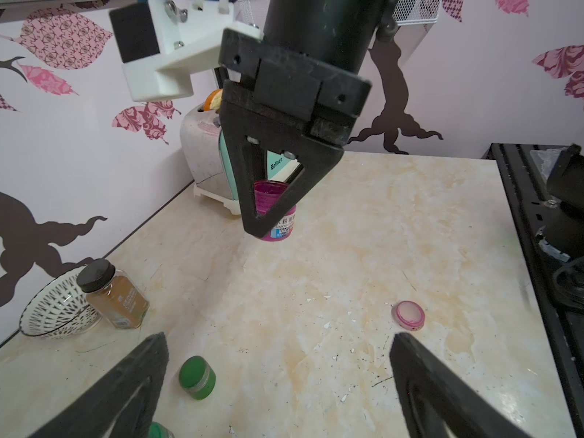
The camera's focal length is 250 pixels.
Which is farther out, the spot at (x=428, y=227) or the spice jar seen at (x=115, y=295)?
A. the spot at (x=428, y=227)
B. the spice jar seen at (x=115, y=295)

A. the spot at (x=428, y=227)

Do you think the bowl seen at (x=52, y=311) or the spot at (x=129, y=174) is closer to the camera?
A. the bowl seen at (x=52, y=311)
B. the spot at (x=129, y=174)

A. the bowl seen at (x=52, y=311)

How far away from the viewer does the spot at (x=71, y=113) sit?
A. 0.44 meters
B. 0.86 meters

A. 0.44 meters

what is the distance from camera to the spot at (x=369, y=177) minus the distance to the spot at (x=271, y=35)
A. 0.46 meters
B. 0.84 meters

A. 0.46 meters

